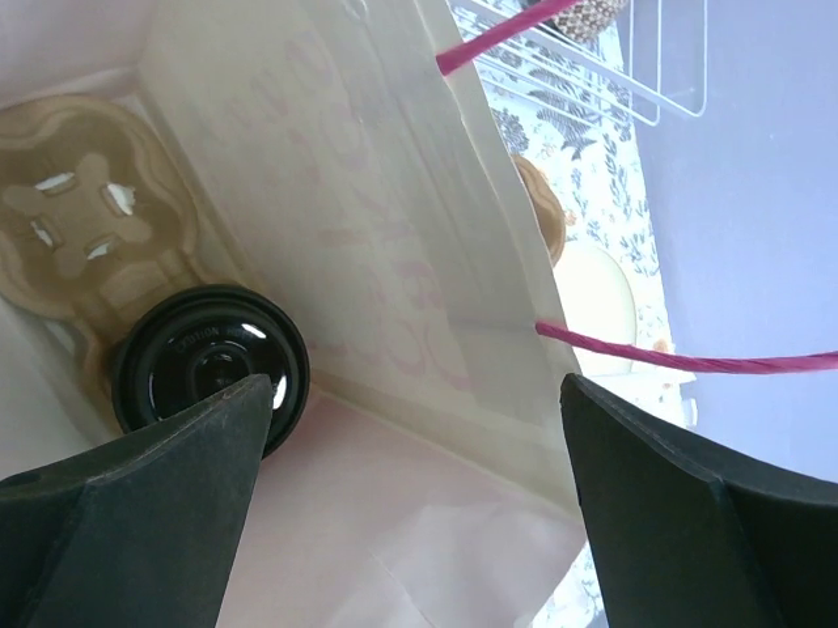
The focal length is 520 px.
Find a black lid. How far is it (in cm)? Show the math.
Location: (211, 336)
Endpoints: (119, 348), (309, 380)
Size in the image = √((309 − 119)² + (380 − 348)²) = 193 px
Real size ≈ 8.7 cm
Depth = focal length × real size ÷ size in the image = 520 × 8.7 ÷ 193 = 23.4 cm
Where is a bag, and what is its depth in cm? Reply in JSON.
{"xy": [345, 520], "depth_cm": 20.6}
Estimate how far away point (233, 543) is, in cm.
12.1
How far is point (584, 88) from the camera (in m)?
0.53
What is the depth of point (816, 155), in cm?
48.4
